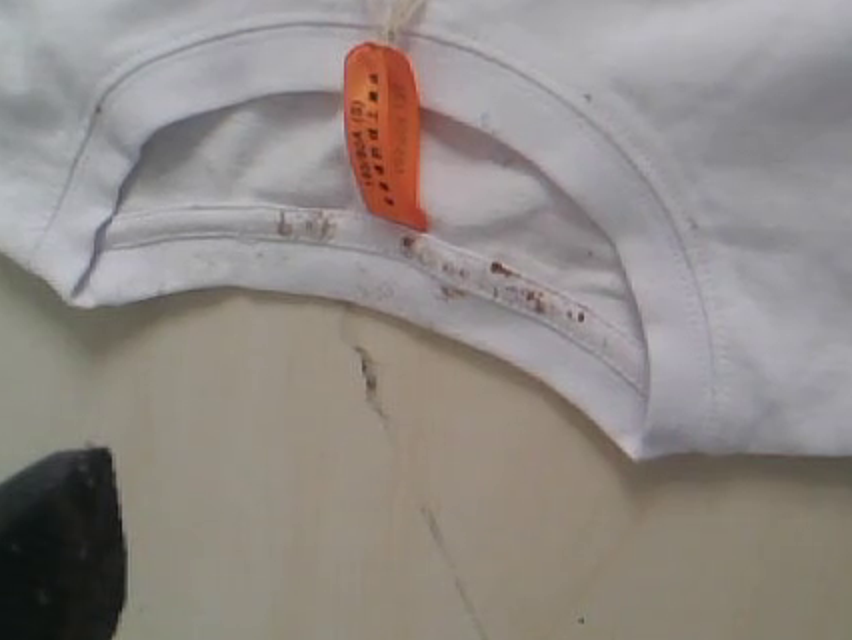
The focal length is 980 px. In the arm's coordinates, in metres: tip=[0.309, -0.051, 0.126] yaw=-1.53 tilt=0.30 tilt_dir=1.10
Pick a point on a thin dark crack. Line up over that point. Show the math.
Thin dark crack: pixel (431, 519)
Going straight down, the gripper lands at: (651, 271)
Gap right in the picture ~ -0.061 m
Gap up in the picture ~ -0.078 m
Picture right, in the arm's axes = (cos(yaw), sin(yaw)) = (cos(-1.53), sin(-1.53)) = (0.041, -0.999)
Picture up, in the arm's axes = (-sin(yaw), cos(yaw)) = (0.999, 0.041)
Move = gap right * picture right + gap up * picture up = -0.061 * (0.041, -0.999) + (-0.078) * (0.999, 0.041) = (-0.080, 0.058) m
New position = tip + move = (0.309, -0.051) + (-0.080, 0.058) = (0.229, 0.007) m
Length of the move = sqrt((-0.080)**2 + 0.058**2) = 0.099 m
Lined up already (within 0.02 m)? 0.099 >= 0.02, so no
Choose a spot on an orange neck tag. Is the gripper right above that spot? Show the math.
Orange neck tag: pixel (381, 89)
Going straight down, the gripper lands at: (651, 271)
Gap right in the picture ~ -0.069 m
Gap up in the picture ~ 0.046 m
Picture right, in the arm's axes = (cos(yaw), sin(yaw)) = (cos(-1.53), sin(-1.53)) = (0.041, -0.999)
Picture up, in the arm's axes = (-sin(yaw), cos(yaw)) = (0.999, 0.041)
Move = gap right * picture right + gap up * picture up = -0.069 * (0.041, -0.999) + 0.046 * (0.999, 0.041) = (0.043, 0.071) m
New position = tip + move = (0.309, -0.051) + (0.043, 0.071) = (0.352, 0.020) m
Length of the move = sqrt(0.043**2 + 0.071**2) = 0.083 m
Lined up (within 0.02 m)? 0.083 >= 0.02, so no
